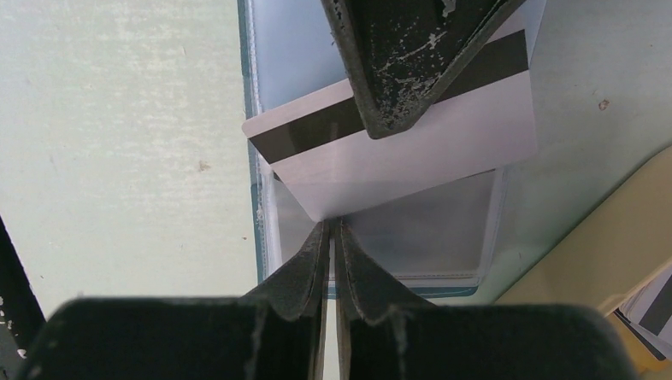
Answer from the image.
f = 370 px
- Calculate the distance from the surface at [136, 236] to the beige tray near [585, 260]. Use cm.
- 18.9 centimeters or so.
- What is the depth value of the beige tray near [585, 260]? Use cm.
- About 14.9 centimeters from the camera.
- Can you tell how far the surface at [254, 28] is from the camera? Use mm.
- Depth: 127 millimeters.
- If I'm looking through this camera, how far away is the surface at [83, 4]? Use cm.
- Its depth is about 12.1 centimeters.
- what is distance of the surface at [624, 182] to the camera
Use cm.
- The camera is 15.5 centimeters from the surface at [624, 182].
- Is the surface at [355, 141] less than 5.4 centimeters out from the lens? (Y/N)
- N.
